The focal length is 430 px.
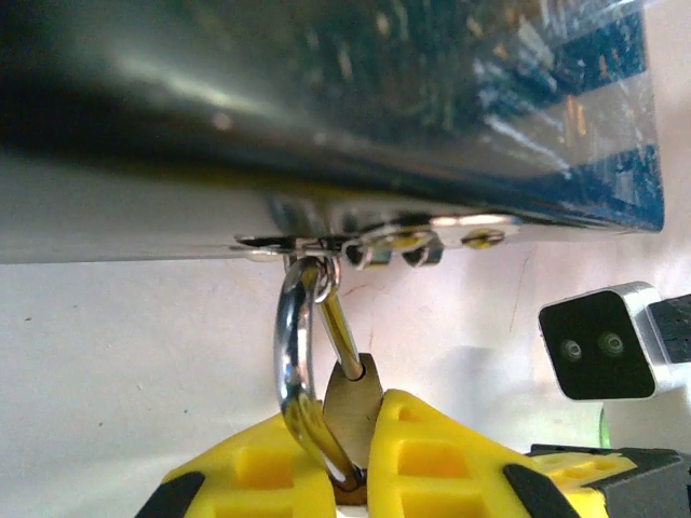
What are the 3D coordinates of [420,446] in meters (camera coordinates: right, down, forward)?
(0.012, 0.032, 0.071)

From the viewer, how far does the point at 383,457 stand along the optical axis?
6.5 centimetres

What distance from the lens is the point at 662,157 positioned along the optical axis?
552 millimetres

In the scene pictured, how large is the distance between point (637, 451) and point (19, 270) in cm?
17.6

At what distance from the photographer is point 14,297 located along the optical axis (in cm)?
7.9

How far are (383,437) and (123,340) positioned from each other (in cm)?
6.1

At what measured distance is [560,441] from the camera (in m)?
0.303

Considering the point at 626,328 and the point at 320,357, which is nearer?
the point at 320,357

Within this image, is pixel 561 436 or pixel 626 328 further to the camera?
pixel 561 436

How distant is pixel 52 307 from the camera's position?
8.3 centimetres

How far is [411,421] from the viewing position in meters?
0.077

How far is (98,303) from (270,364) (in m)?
0.049

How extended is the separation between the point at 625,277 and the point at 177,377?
0.610 meters

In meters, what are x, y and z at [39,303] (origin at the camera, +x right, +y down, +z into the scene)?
(-0.060, 0.009, 0.082)

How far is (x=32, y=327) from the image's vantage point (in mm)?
81

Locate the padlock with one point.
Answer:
(354, 405)

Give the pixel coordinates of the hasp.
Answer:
(378, 240)

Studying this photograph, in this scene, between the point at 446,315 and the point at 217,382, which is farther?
the point at 446,315

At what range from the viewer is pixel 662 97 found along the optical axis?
56.4 cm
